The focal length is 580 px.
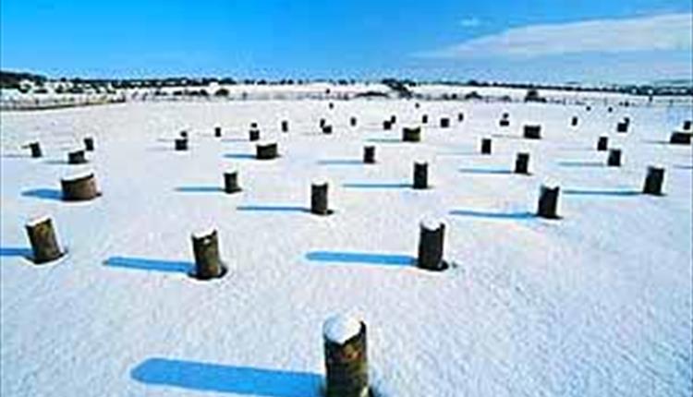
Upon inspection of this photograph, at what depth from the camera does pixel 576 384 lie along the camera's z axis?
582 centimetres

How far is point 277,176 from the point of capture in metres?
14.2

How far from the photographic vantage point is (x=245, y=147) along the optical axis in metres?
19.3

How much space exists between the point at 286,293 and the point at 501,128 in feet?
62.9

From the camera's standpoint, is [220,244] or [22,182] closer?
[220,244]

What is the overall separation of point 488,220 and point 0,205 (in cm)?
1024

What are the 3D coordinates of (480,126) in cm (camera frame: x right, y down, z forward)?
(591, -317, 2586)

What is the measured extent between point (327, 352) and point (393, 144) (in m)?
14.6

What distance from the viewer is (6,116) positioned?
33375 millimetres

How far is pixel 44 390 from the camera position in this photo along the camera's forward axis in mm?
5957

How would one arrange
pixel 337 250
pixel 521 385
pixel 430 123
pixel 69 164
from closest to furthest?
pixel 521 385 → pixel 337 250 → pixel 69 164 → pixel 430 123

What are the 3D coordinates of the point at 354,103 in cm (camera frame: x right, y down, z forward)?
(58, -701, 4328)

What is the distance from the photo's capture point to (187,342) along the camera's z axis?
21.5 feet

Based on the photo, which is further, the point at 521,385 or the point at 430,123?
the point at 430,123

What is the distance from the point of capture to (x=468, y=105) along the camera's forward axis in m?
44.2

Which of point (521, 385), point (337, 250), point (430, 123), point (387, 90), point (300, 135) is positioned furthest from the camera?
point (387, 90)

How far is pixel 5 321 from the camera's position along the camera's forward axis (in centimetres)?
747

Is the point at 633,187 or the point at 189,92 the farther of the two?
the point at 189,92

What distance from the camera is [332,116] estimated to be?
3309 centimetres

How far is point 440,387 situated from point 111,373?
3.40 m

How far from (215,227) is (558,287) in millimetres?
5663

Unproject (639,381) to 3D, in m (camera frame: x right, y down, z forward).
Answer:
(2.97, 1.86, 5.93)

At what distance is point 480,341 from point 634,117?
31.0 meters
